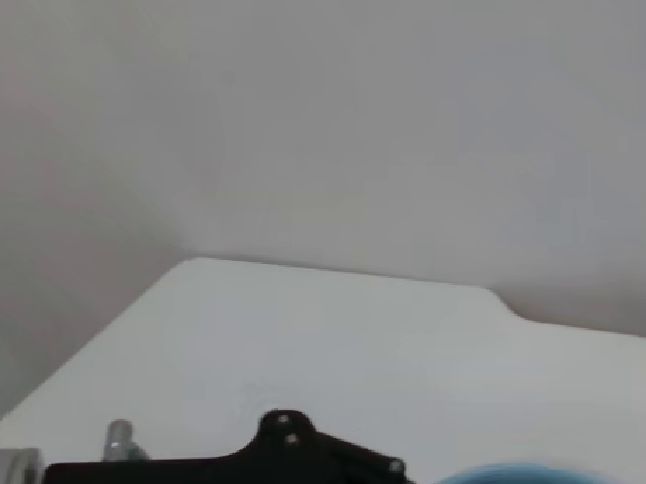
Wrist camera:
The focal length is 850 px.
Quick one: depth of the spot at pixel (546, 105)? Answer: Approximately 0.441 m.
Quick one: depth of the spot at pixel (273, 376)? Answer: Approximately 0.600 m.
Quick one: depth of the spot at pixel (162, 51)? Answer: Approximately 0.616 m.
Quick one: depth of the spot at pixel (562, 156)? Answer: Approximately 0.458 m.
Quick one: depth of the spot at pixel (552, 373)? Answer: Approximately 0.475 m.
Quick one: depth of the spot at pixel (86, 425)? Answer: Approximately 0.668 m.
